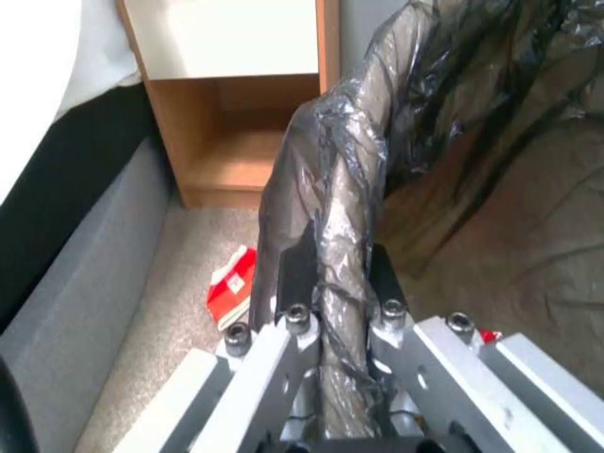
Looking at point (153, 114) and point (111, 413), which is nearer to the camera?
point (111, 413)

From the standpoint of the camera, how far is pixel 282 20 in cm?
54.2

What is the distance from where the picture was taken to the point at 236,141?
0.89 meters

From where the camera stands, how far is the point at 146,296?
27.00 inches

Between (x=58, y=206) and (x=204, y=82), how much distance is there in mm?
481

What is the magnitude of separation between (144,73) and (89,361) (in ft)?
1.46

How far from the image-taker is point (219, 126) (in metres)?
0.94

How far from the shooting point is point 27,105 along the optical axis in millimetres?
294

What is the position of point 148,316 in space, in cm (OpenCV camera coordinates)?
(-32.7, 14.2, 65.4)

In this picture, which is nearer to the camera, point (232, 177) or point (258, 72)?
point (258, 72)

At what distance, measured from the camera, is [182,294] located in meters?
0.68

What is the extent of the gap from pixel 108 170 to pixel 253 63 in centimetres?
33.0

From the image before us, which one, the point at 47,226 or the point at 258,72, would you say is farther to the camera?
the point at 258,72

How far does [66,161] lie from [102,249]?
13.5 centimetres

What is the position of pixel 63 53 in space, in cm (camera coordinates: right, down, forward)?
(-24.8, -13.7, 31.7)

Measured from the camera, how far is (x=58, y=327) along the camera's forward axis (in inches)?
18.79

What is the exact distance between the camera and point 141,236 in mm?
704

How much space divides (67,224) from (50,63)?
0.918 feet

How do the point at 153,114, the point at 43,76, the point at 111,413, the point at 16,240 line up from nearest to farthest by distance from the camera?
the point at 43,76, the point at 16,240, the point at 111,413, the point at 153,114

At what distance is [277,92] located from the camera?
0.95 m

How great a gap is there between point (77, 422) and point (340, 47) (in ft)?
2.81

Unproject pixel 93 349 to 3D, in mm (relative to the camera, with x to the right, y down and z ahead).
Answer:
(-373, 164, 545)

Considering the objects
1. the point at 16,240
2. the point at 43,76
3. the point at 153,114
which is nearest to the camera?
the point at 43,76
